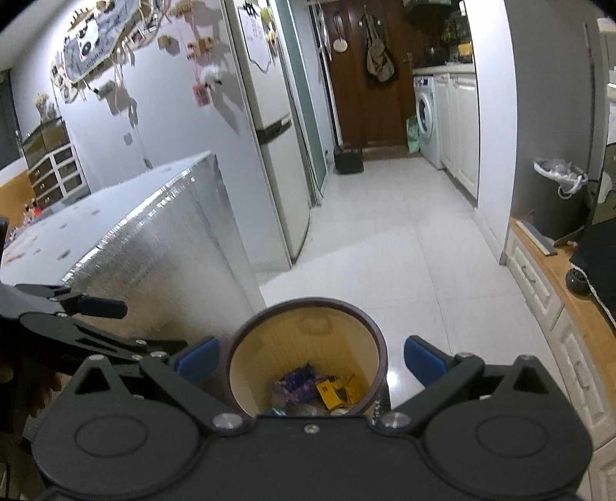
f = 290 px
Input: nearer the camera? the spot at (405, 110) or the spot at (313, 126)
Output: spot at (313, 126)
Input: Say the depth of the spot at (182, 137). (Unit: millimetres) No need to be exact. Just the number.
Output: 1110
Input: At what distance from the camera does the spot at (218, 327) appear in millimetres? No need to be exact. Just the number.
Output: 548
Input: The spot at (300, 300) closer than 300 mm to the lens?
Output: no
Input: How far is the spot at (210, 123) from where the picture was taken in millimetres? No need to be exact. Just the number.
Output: 1066
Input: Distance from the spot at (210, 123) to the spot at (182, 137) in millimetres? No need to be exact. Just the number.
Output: 164
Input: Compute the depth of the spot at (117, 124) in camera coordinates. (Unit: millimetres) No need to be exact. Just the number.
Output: 1068
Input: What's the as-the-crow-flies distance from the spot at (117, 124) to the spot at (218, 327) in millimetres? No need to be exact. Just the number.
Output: 1285
